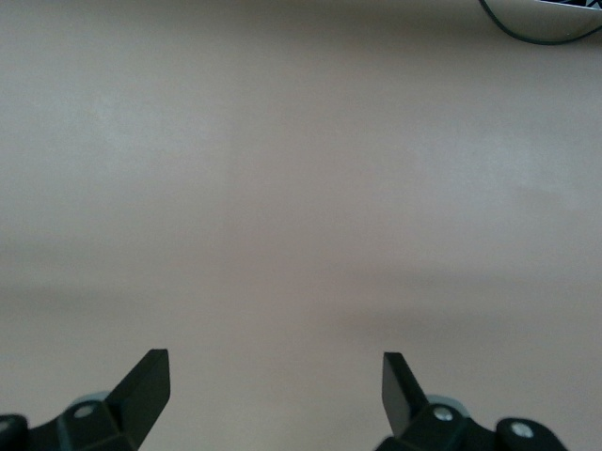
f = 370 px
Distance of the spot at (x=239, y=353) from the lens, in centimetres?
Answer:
59.9 centimetres
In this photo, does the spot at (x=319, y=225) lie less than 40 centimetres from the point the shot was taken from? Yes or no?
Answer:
No
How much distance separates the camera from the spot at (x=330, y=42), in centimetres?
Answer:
55.3 centimetres
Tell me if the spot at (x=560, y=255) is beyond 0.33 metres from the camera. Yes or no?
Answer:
Yes
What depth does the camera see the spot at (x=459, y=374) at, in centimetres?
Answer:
62.7 centimetres
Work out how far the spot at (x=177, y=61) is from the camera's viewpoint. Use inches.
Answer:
21.4 inches
